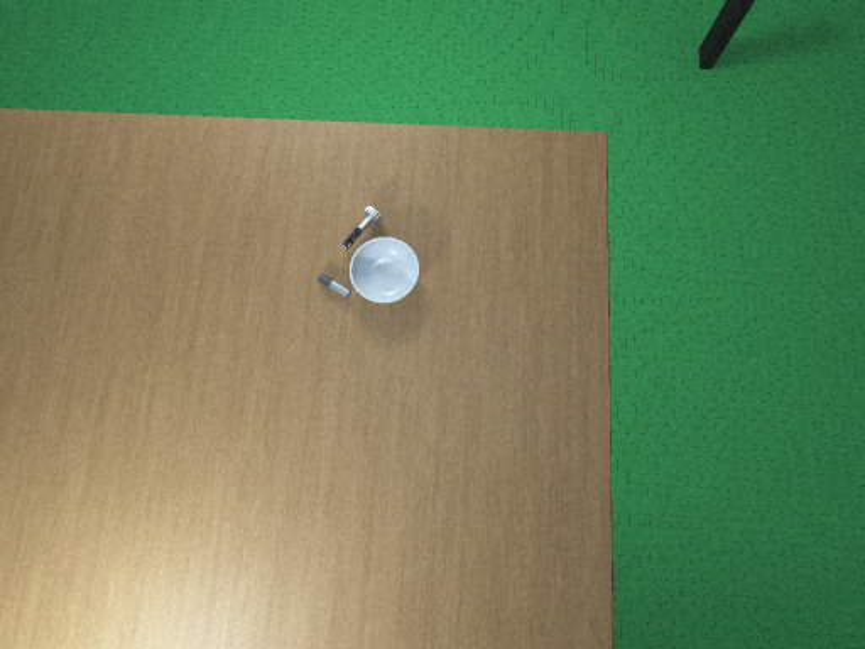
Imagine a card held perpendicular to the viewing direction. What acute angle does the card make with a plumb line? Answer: 75°
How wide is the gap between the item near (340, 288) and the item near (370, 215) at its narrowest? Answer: 4.6 cm
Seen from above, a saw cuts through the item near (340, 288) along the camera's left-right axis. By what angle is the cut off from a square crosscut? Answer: 53°
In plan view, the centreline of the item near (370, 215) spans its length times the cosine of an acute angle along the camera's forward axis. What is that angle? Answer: 44°
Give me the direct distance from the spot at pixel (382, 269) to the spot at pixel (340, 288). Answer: 6.7 cm
